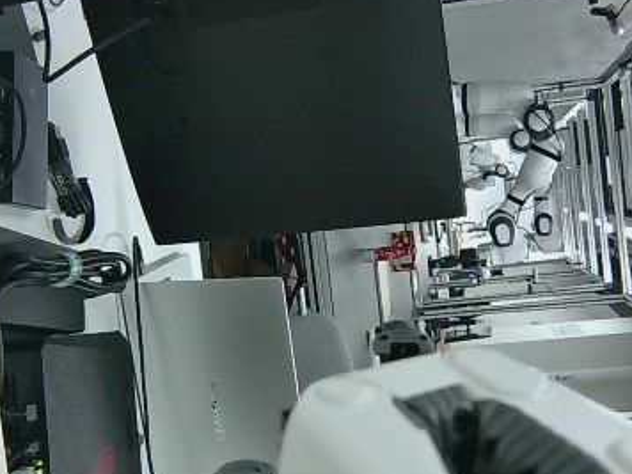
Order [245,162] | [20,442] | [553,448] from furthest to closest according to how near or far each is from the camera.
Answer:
[245,162] → [20,442] → [553,448]

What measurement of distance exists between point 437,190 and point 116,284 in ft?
1.109

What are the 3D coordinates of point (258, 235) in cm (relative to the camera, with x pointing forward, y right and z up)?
(82.7, -5.8, 0.2)

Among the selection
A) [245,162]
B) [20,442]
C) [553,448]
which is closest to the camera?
[553,448]

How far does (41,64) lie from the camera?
2.826ft

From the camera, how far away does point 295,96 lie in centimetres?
74.9

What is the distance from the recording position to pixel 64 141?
887 millimetres

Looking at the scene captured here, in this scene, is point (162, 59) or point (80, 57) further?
point (80, 57)

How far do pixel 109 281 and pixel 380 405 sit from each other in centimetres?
76.1

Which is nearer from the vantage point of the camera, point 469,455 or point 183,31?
point 469,455

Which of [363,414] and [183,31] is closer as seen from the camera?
[363,414]

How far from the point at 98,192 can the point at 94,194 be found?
13 mm

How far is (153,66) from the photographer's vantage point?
2.560 ft

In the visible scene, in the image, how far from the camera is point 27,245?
0.706m

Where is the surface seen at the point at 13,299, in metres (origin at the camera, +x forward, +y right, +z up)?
(0.722, -0.265, -0.055)

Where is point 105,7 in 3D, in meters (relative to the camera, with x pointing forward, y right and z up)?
(0.774, -0.195, 0.212)

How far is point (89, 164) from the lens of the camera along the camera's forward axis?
952mm

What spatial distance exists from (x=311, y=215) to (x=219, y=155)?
0.106m

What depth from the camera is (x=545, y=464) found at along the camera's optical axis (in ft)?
0.296

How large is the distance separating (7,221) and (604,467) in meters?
0.740

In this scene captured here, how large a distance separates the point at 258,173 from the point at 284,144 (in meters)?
0.042

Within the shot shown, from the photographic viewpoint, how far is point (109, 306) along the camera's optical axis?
0.935 meters

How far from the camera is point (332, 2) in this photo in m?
0.704
